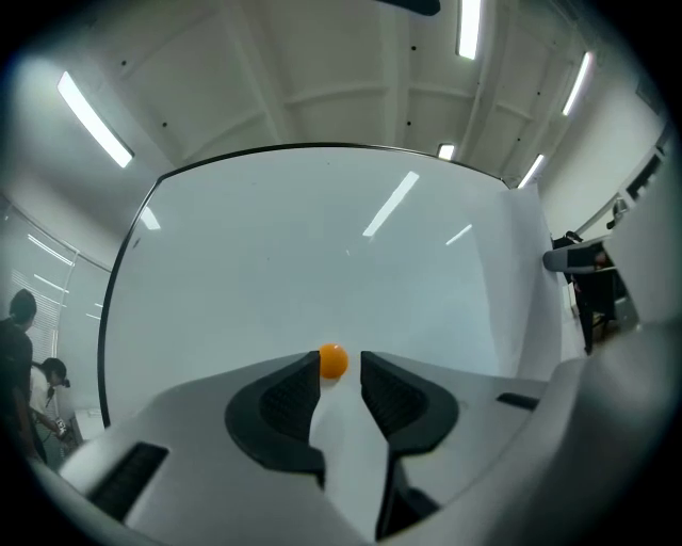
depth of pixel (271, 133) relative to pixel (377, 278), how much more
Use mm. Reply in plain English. Measured from the camera, pixel (271, 133) sits behind pixel (377, 278) by 1539 millimeters.
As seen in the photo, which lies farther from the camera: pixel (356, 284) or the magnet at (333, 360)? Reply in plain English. Between pixel (356, 284) and the magnet at (333, 360), the object deeper in the scene is pixel (356, 284).
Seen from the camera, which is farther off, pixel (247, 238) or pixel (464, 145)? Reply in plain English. Comparing pixel (247, 238) with pixel (464, 145), the object at greater depth is pixel (464, 145).
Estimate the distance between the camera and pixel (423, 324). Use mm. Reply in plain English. The picture puts pixel (423, 324) at a depth of 157 millimeters.
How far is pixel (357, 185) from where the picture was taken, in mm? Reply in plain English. From the lens, pixel (357, 185) is about 247 millimeters away.
